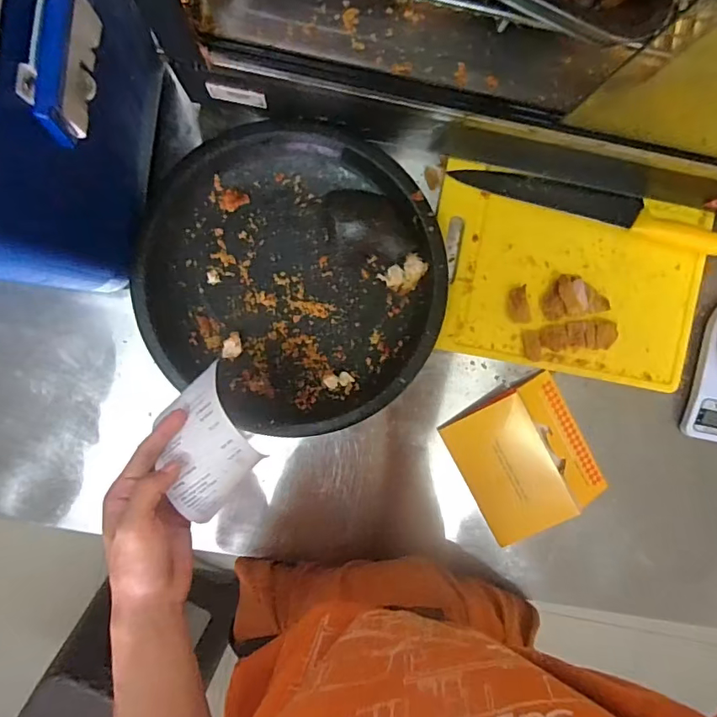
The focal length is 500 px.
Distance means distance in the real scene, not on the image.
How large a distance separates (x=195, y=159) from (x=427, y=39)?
0.273 metres

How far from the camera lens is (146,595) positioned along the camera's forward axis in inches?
14.09

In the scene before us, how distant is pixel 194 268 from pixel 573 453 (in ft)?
1.713

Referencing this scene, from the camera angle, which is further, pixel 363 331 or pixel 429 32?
pixel 363 331

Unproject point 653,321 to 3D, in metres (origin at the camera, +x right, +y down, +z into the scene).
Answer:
(0.375, -0.047, 0.630)

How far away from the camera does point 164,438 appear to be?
1.359ft

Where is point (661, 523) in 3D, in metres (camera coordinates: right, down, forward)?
(0.390, 0.213, 0.638)

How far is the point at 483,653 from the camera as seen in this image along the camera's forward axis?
0.326m

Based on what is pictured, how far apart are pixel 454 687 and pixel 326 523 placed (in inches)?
13.17

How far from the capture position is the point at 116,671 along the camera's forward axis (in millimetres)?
348

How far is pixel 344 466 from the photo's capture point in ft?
2.049

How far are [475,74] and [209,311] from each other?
375 mm

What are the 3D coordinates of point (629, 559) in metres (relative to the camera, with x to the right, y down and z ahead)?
(0.350, 0.259, 0.639)

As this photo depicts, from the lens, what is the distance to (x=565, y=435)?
0.634m

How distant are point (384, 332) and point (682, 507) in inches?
17.52

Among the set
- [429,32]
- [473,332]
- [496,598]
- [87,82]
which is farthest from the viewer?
[473,332]

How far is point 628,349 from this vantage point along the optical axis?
0.635 meters

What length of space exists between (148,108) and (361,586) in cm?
55.7

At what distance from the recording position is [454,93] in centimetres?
48.9

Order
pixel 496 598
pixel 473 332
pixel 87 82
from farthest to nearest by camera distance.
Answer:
pixel 473 332 → pixel 496 598 → pixel 87 82

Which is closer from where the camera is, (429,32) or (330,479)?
(429,32)

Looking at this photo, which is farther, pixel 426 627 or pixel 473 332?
pixel 473 332

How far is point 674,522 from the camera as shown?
0.635 meters
